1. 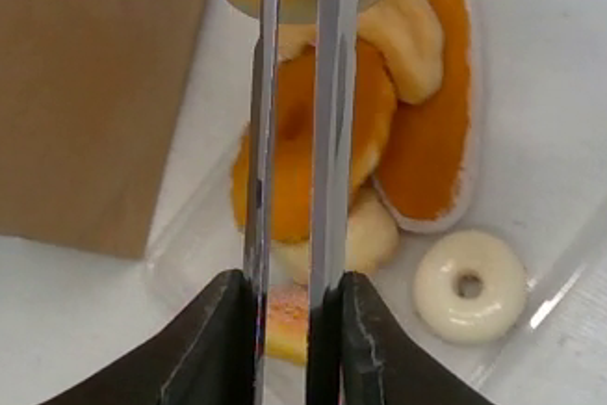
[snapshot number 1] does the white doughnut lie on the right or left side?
right
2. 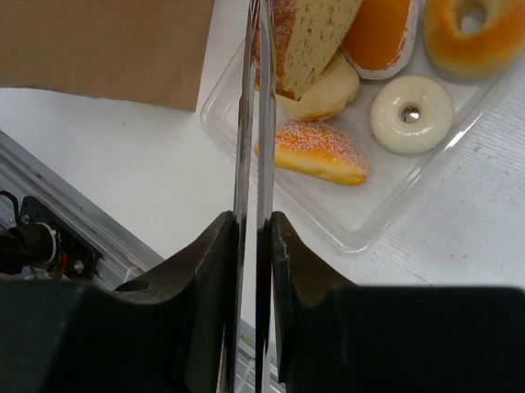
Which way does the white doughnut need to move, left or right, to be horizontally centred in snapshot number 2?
left
